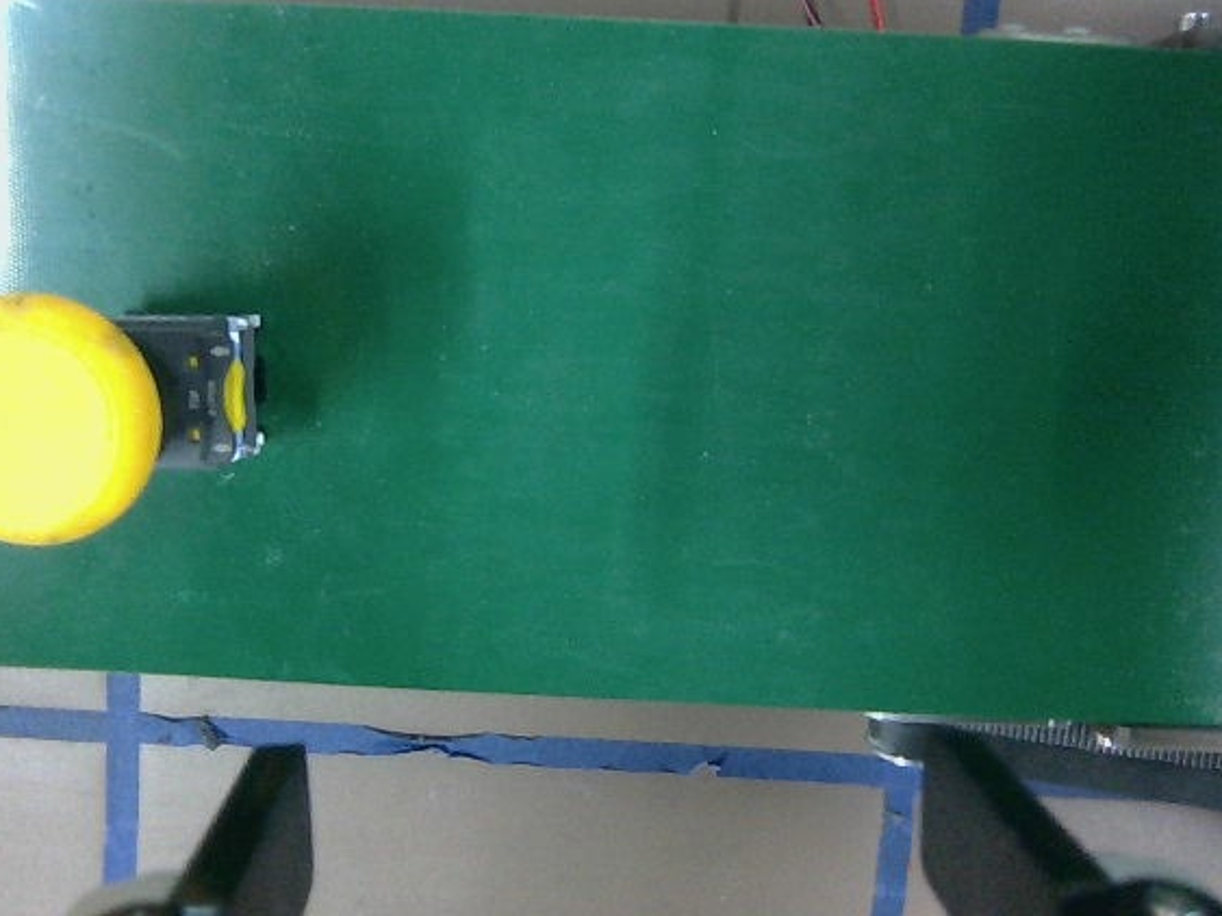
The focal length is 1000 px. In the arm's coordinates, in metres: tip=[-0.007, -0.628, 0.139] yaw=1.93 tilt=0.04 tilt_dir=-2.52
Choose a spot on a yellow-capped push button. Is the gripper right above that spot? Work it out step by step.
Yellow-capped push button: pixel (31, 400)
Spot straight below the gripper: (592, 641)
Error right in the image ≈ -0.088 m
Error up in the image ≈ 0.061 m
Image right, in the arm's axes = (cos(yaw), sin(yaw)) = (cos(1.93), sin(1.93)) = (-0.352, 0.936)
Image up, in the arm's axes = (-sin(yaw), cos(yaw)) = (-0.936, -0.352)
Move = error right × image right + error up × image up = -0.088 × (-0.352, 0.936) + 0.061 × (-0.936, -0.352) = (-0.026, -0.104) m
Goal = tip + move = (-0.007, -0.628) + (-0.026, -0.104) = (-0.033, -0.732) m
Distance to move = √((-0.026)² + (-0.104)²) = 0.107 m
Lined up (within 0.02 m)? 0.107 ≥ 0.02, so no
